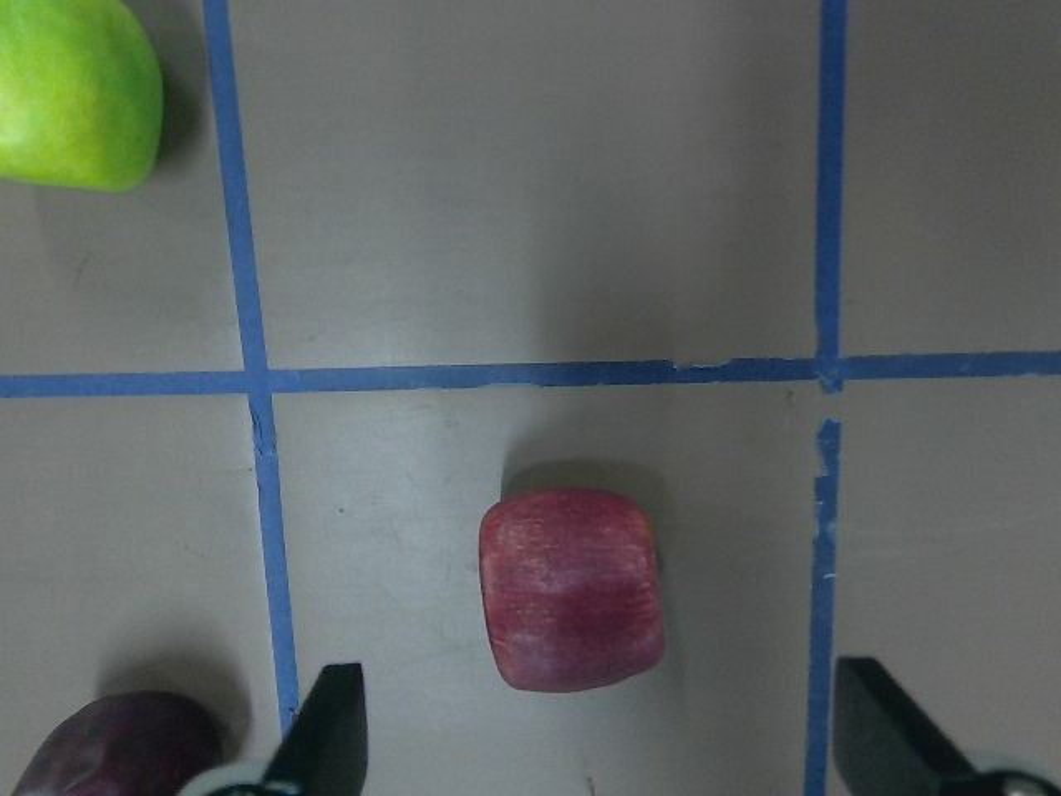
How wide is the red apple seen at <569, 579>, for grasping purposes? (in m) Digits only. 0.062
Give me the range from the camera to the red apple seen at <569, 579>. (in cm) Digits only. 27.0
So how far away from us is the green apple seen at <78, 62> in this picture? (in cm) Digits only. 25.2
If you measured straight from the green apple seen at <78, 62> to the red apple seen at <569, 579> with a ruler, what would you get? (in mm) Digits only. 239
